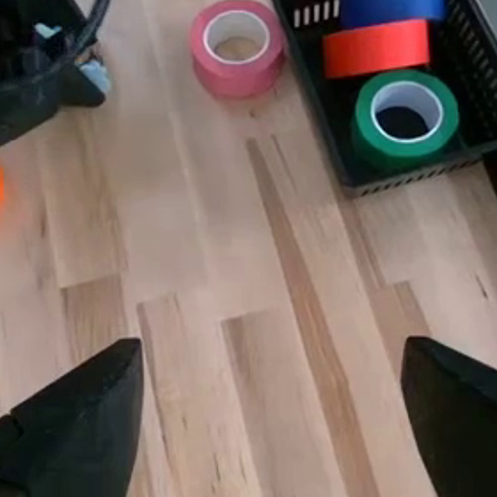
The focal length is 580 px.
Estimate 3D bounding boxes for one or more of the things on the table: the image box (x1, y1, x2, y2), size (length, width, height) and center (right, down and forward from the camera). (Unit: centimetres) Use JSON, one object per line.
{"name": "orange tape roll", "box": [323, 20, 430, 78], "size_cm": [5.7, 2.5, 6.4], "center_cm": [7.4, -10.6, 35.5]}

